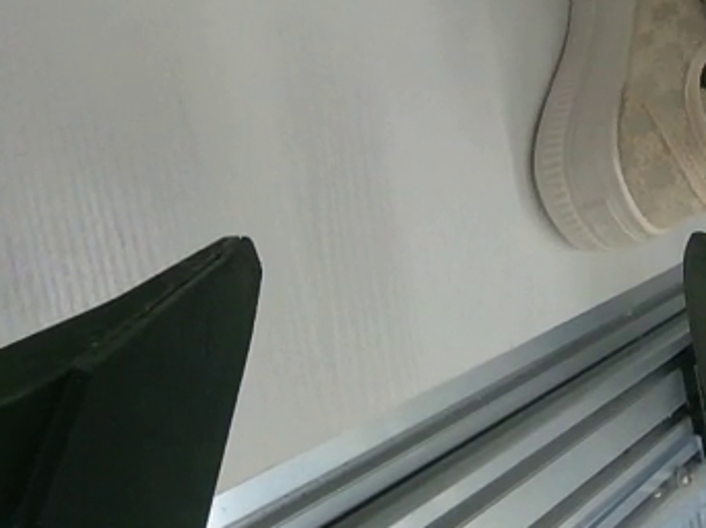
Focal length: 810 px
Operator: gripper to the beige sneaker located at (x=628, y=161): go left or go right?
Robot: right
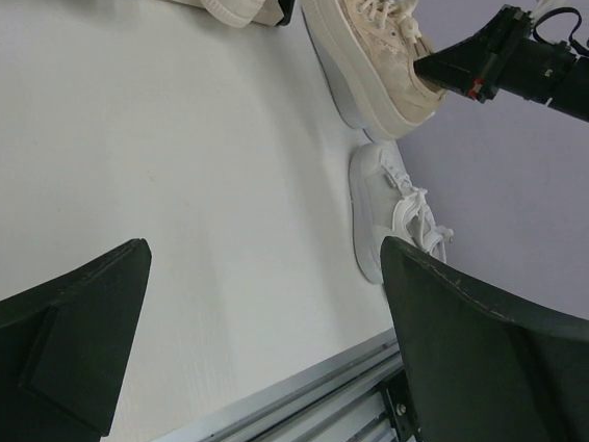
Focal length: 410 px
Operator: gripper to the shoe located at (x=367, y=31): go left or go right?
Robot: right
